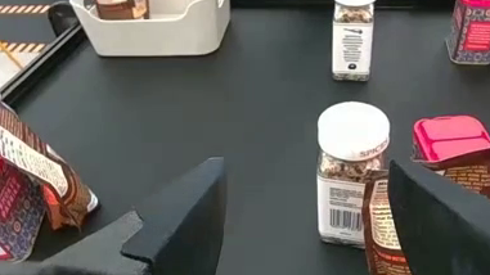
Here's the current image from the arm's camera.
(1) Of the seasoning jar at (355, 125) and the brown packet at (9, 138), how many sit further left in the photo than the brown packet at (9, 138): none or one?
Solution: none
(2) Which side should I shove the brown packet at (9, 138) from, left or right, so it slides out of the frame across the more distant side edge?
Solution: left
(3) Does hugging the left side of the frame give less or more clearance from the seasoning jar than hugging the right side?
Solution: more
